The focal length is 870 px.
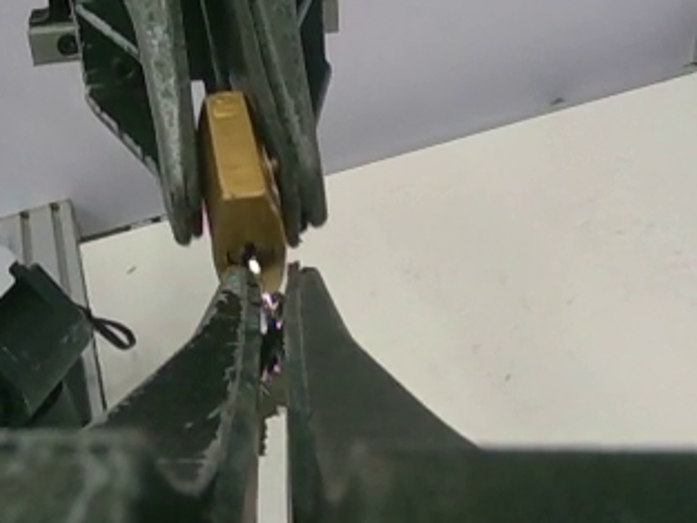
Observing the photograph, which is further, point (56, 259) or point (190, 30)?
point (56, 259)

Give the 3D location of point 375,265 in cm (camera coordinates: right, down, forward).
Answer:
(2.1, 0.3, 71.7)

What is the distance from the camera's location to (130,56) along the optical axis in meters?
0.191

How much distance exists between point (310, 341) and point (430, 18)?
78.7 cm

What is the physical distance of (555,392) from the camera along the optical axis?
23.80 inches

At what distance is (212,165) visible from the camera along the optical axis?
0.142m

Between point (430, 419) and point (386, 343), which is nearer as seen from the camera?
point (430, 419)

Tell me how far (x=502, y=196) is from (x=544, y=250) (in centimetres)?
8.0

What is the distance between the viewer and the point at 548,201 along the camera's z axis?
764 mm

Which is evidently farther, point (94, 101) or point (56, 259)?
point (56, 259)

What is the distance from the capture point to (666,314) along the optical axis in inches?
25.63

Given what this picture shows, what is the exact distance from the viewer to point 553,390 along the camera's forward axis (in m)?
0.605

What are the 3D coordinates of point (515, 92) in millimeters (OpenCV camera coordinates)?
(180, -184, 943)

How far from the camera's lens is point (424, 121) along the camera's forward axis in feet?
3.033

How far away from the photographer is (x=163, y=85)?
15.0 centimetres

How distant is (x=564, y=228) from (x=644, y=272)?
7.8 centimetres

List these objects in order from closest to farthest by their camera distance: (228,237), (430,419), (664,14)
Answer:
(430,419) → (228,237) → (664,14)

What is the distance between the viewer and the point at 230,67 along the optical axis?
0.178 meters

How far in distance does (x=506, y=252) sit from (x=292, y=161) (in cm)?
58.2

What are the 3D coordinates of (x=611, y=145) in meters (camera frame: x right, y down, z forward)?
(0.243, -0.109, 0.818)

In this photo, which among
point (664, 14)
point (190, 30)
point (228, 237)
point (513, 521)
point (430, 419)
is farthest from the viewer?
point (664, 14)

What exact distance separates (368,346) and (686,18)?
0.578 metres

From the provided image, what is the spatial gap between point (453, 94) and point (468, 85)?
19 millimetres
